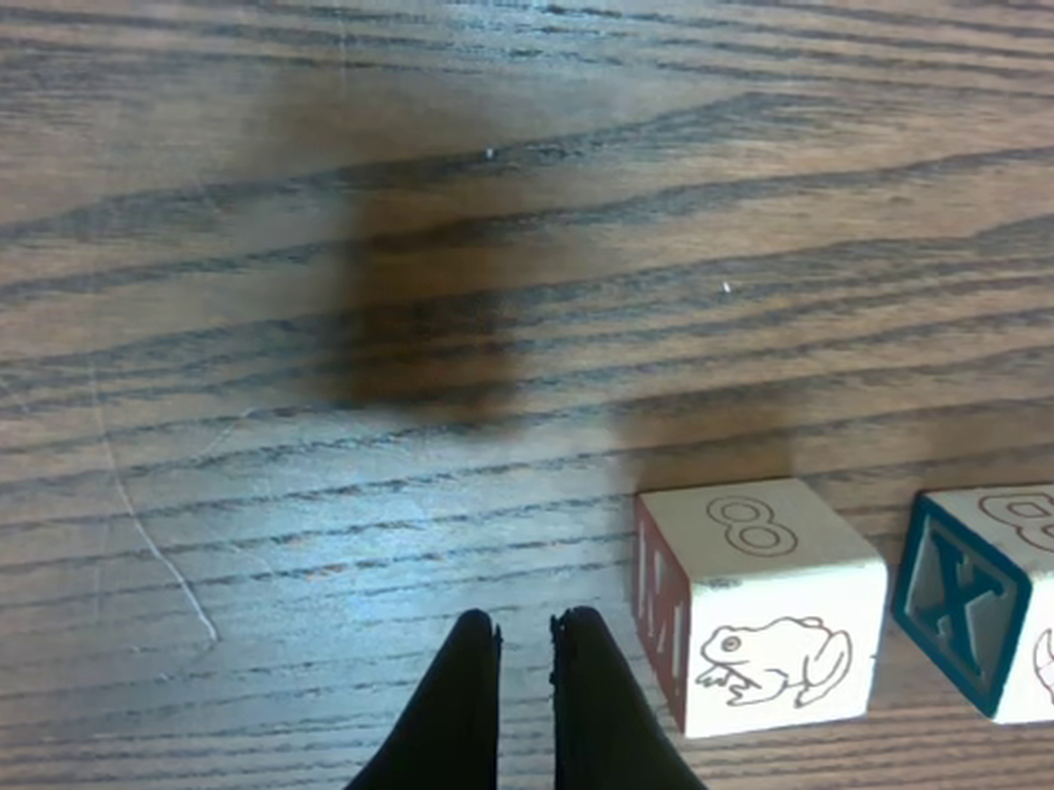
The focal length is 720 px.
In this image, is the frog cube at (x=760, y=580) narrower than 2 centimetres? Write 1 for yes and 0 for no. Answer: 0
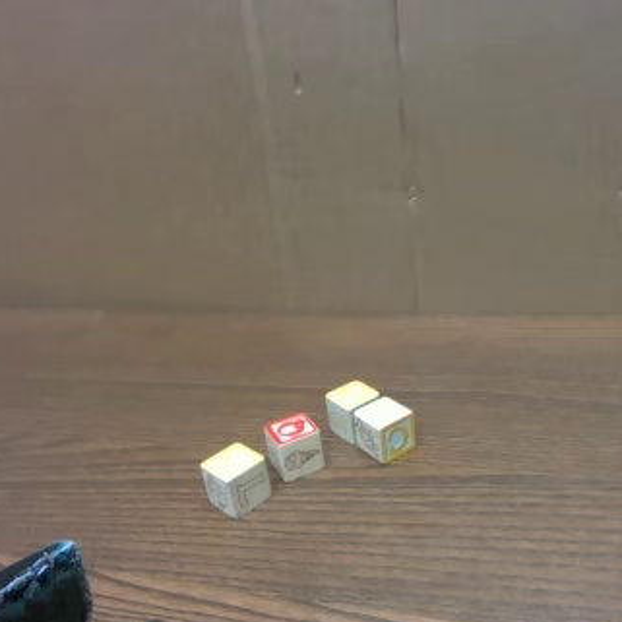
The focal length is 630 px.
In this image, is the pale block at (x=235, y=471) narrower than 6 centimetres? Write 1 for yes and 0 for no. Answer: 1
